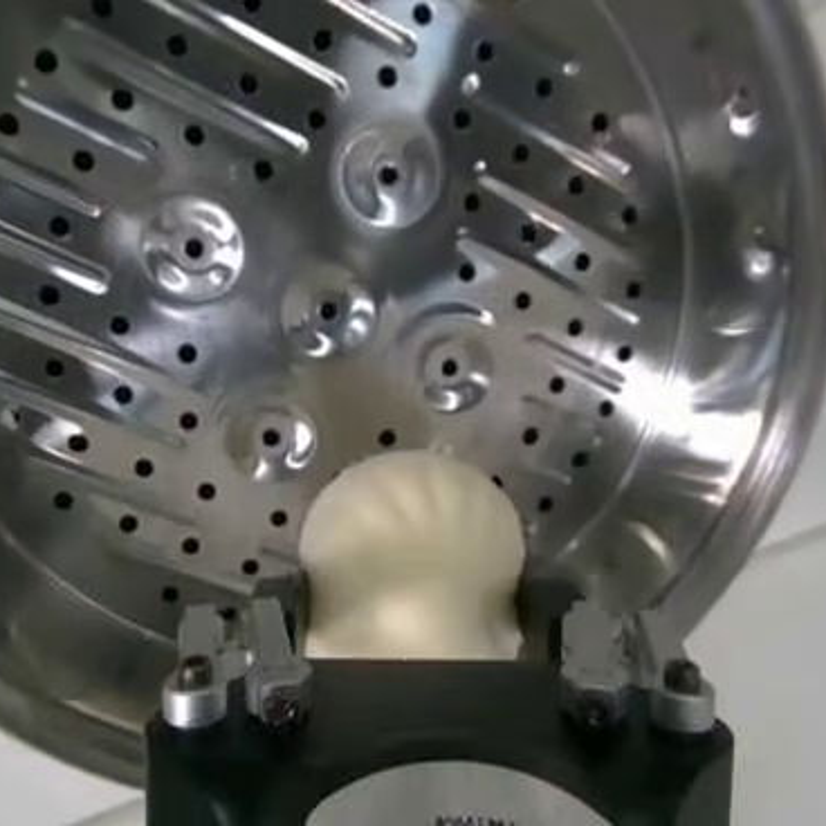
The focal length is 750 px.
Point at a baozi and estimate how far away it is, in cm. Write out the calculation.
Location: (409, 557)
Edge pixels: (301, 554), (524, 554)
Apparent size = 524 - 301 = 223 px
Real size ≈ 7.0 cm
Distance from the camera = focal length × real size / apparent size = 750 × 7.0 / 223 = 23.5 cm
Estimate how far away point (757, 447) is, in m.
0.233
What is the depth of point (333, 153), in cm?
25.4
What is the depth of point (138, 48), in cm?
23.5
